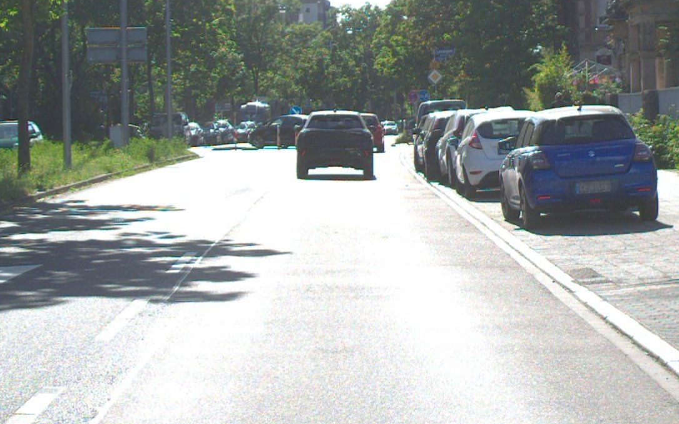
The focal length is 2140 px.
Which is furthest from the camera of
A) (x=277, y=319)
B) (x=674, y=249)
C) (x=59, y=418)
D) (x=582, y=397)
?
(x=674, y=249)

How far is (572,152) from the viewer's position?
27.0m

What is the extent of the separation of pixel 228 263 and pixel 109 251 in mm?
2232

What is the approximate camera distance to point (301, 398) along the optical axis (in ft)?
37.3

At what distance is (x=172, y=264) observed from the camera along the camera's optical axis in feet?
69.0

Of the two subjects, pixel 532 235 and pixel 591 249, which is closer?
pixel 591 249

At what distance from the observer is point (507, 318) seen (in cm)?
1602

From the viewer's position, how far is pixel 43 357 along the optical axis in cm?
1302

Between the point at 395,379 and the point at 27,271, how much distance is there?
8.14m

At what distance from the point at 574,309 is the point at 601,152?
10333mm

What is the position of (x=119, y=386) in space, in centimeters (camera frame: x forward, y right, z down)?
(1187, -121, 96)

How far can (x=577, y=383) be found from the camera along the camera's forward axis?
12207 millimetres

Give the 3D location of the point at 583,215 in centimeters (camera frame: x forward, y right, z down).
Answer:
(2958, 337, 5)

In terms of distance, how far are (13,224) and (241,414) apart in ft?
56.2

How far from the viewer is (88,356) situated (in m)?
13.1

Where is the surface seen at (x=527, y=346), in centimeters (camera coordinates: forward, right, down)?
(1409, 124, 88)

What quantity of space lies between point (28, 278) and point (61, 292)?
1736 mm

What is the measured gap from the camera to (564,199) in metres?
26.9

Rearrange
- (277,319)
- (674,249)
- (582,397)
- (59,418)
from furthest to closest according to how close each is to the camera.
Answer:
(674,249)
(277,319)
(582,397)
(59,418)

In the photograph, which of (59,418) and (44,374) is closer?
(59,418)

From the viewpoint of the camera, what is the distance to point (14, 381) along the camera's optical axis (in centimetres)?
1194

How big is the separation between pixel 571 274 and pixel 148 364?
781 cm

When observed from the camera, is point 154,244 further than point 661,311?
Yes
